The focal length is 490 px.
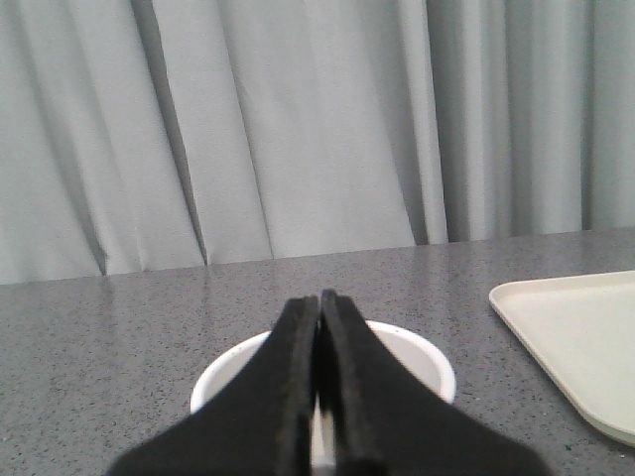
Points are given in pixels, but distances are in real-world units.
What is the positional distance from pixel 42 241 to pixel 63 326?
8.14 inches

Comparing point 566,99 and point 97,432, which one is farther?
point 566,99

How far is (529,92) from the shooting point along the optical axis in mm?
626

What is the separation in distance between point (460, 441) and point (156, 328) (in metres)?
0.447

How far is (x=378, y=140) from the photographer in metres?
0.615

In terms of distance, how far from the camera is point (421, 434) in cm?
6.2

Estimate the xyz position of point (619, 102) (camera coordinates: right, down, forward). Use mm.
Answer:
(382, -144, 622)

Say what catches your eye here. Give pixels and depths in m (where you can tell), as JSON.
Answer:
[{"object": "mug", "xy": [417, 361]}, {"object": "plate", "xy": [571, 342], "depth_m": 0.353}]

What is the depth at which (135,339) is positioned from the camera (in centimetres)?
44.5

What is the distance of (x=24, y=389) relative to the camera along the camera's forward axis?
1.240ft

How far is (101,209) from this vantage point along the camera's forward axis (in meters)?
0.646

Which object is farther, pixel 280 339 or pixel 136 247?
pixel 136 247

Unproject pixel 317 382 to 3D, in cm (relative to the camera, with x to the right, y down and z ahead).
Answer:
(0.0, 3.6, 10.6)

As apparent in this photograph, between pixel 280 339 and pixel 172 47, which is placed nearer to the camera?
pixel 280 339

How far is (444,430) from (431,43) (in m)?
0.610

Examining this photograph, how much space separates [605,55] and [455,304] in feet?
1.344

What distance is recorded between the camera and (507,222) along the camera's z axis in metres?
0.668

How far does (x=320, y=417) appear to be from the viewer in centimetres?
10.6
